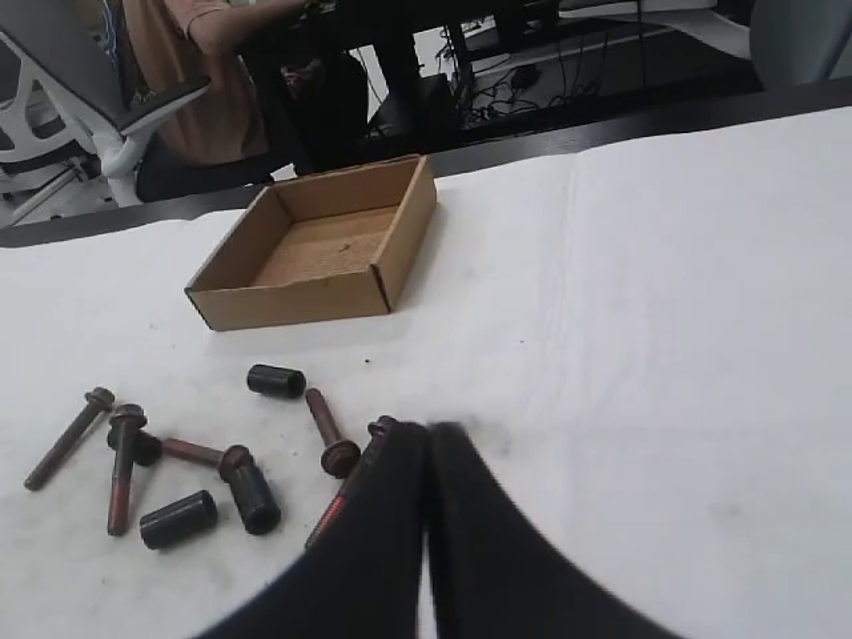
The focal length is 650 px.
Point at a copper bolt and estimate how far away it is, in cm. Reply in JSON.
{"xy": [128, 418], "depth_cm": 39.0}
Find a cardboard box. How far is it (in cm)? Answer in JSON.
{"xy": [324, 246], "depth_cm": 54.6}
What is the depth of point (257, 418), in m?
0.39
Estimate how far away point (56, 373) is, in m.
0.49
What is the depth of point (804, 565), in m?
0.24
